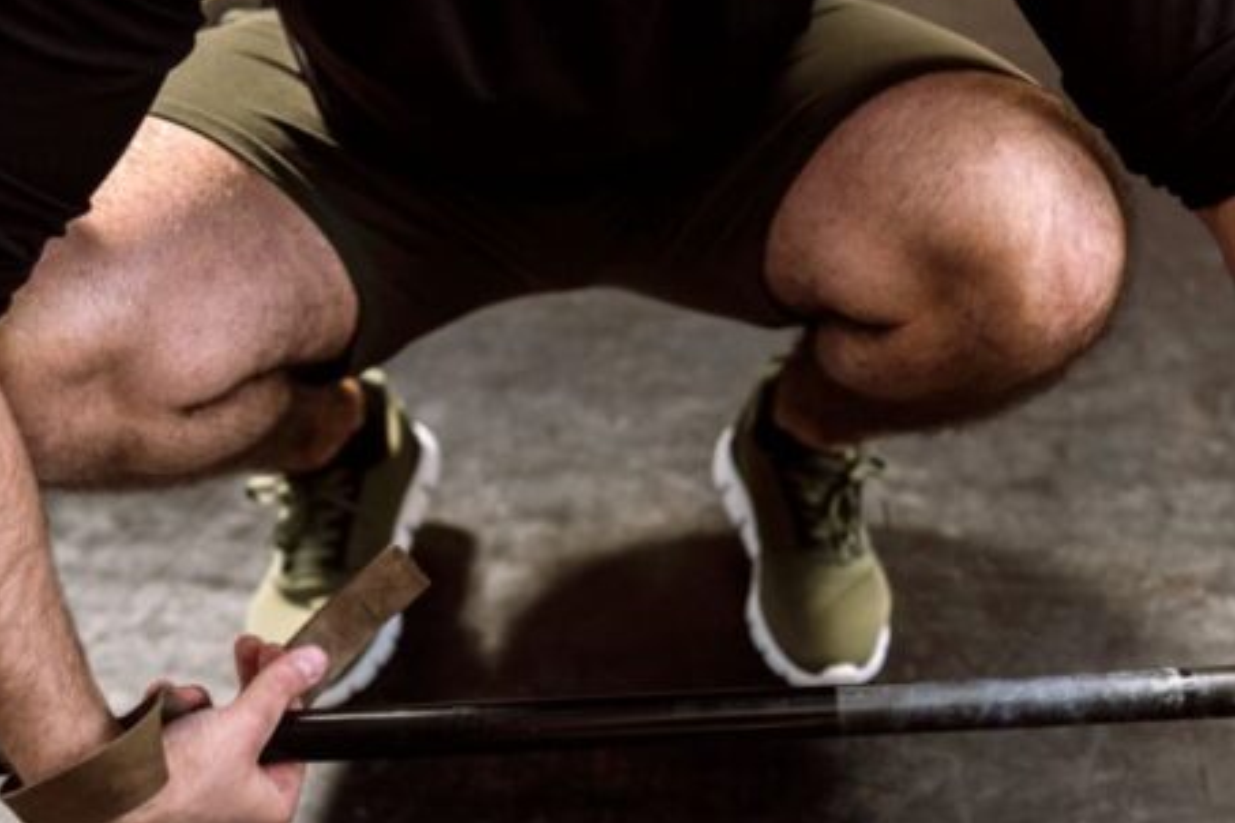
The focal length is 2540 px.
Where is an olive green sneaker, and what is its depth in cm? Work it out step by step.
Location: (344, 524)
Opposite edges: (323, 701), (396, 396)
Size in pixels = √((396 - 323)² + (701 - 396)²) = 314 px
Actual size ≈ 18.0 cm
Distance from the camera = focal length × actual size / size in pixels = 2540 × 18.0 / 314 = 145.6 cm
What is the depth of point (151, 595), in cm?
147.4
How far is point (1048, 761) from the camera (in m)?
1.360
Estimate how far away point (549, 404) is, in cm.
169.4
